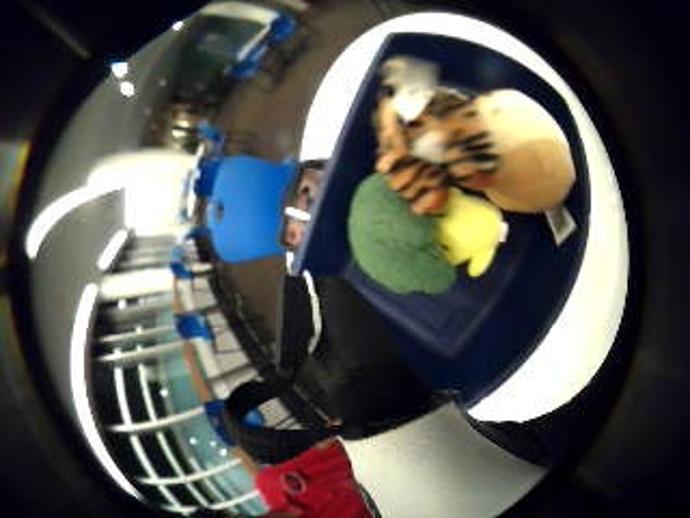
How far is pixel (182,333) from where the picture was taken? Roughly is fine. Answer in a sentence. The z-distance from the camera to pixel (182,333) is 52in.
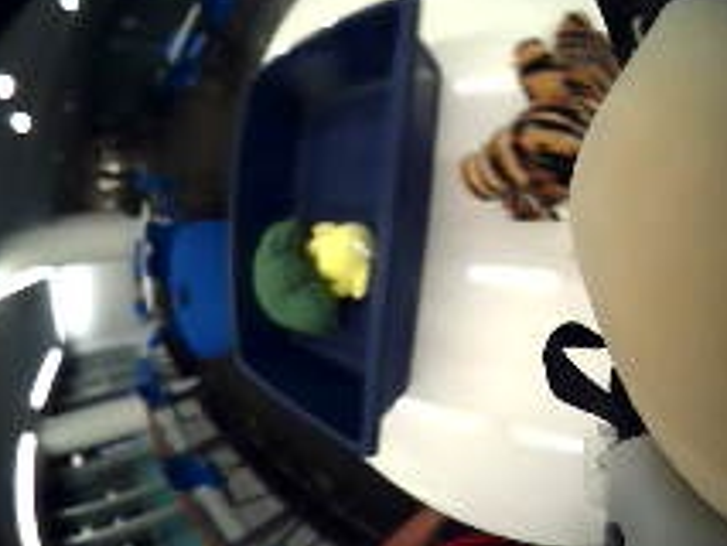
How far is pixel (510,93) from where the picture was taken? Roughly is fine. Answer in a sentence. The z-distance from the camera to pixel (510,93) is 8in.
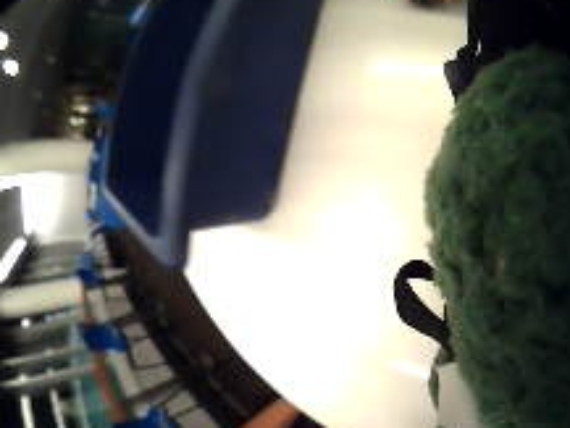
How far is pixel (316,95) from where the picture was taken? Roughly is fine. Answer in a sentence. The z-distance from the camera to pixel (316,95) is 7in.
